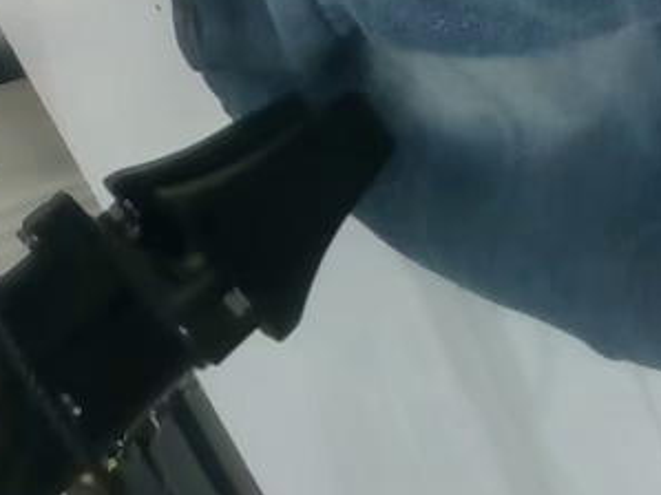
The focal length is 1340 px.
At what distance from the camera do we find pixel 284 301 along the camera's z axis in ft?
1.20

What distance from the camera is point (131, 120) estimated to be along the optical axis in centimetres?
78.5

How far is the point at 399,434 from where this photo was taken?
0.64 meters

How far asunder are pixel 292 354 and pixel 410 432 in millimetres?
129

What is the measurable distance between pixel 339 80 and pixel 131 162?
487 millimetres

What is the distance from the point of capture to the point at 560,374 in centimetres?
45.5

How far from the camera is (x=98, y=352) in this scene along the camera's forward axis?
34.8 centimetres

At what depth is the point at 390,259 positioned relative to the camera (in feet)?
1.77

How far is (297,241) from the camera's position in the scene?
1.188ft

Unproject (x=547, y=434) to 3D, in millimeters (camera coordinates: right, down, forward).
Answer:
(79, 68, 489)

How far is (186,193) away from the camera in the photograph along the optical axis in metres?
0.35

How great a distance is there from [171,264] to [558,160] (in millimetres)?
103

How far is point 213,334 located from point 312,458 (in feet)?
1.53

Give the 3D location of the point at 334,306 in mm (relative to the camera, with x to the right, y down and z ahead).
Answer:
(2, 27, 627)

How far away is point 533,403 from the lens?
0.49m

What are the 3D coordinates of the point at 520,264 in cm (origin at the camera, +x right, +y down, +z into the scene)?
(4.8, 0.4, 34.3)

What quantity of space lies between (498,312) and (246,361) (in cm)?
37.6

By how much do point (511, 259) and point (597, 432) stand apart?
131 mm
